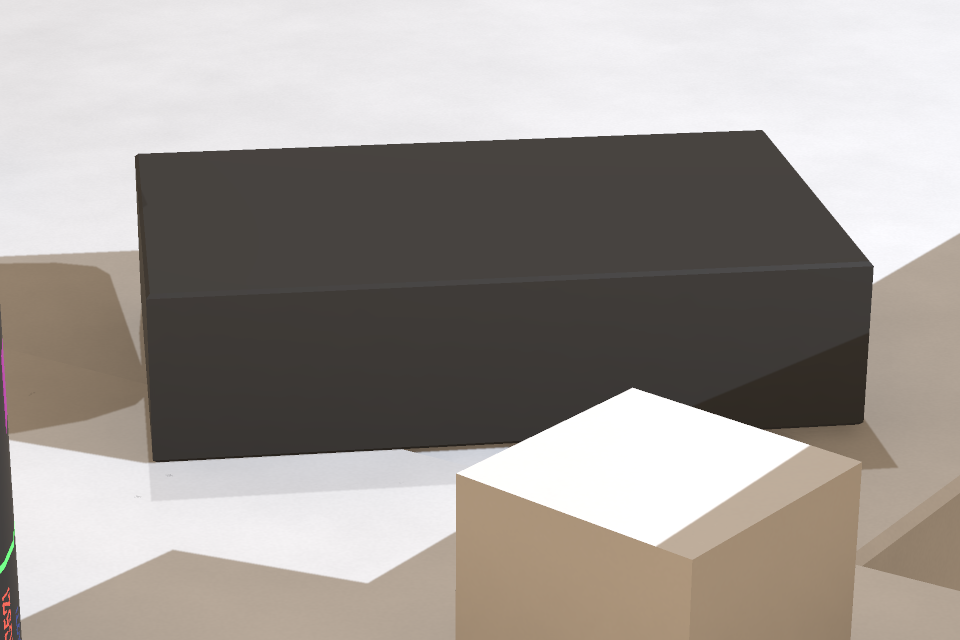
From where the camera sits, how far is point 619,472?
1.349ft

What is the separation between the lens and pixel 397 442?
20.75 inches

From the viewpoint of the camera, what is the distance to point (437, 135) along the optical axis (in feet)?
2.38

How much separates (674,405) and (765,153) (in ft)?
0.55

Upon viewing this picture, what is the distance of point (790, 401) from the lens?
0.54 m

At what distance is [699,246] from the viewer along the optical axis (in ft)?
1.76

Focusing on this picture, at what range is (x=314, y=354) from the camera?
51.7cm

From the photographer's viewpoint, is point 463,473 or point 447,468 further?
point 447,468

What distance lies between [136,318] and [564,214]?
0.11 meters

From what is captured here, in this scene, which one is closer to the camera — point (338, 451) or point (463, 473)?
point (463, 473)

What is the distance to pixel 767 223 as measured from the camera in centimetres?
54.9

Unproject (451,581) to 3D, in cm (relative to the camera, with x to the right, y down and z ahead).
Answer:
(-0.5, 4.7, 47.5)

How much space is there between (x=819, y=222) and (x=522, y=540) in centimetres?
16.7

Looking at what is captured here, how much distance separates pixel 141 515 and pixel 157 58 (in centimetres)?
32.1

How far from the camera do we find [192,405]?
20.38 inches

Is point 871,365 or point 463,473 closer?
point 463,473

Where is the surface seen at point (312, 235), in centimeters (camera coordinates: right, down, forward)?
(-3.4, -1.7, 54.0)

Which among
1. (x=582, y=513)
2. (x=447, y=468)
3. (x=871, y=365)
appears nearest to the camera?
(x=582, y=513)

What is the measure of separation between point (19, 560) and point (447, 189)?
13.6cm

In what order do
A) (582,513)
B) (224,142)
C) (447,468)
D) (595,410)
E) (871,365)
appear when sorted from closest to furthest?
(582,513) < (595,410) < (447,468) < (871,365) < (224,142)

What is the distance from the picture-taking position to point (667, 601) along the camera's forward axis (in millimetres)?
389

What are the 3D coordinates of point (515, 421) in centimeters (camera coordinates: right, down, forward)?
(0.7, 2.0, 52.9)

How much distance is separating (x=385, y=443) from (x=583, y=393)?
0.134ft
